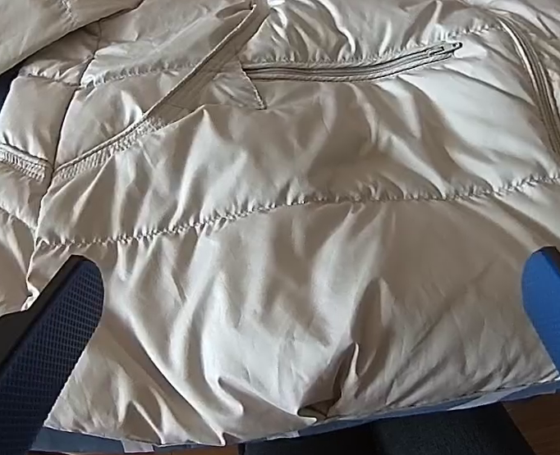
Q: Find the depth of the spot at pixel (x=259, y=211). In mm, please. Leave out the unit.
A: 210
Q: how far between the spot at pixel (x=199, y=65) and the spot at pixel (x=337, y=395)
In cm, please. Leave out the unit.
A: 18.0
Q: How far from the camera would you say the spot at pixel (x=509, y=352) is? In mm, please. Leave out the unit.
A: 172
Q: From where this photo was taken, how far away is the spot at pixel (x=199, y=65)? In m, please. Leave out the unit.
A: 0.257
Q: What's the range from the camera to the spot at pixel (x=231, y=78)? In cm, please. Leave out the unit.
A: 25.8
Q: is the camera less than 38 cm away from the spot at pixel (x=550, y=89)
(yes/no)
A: yes
